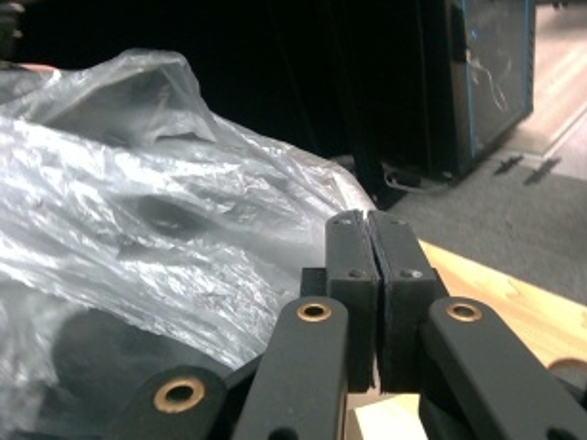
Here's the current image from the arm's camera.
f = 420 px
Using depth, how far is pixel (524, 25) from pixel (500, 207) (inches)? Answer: 30.1 in or so.
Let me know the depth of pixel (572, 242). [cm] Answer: Somewhere near 128.0 cm.
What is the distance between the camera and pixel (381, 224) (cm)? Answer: 10.4 cm or so.
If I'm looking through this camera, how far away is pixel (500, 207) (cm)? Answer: Somewhere near 151.5 cm.
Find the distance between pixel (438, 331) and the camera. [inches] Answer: Its depth is about 2.6 in.
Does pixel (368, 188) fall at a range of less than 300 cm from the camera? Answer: yes
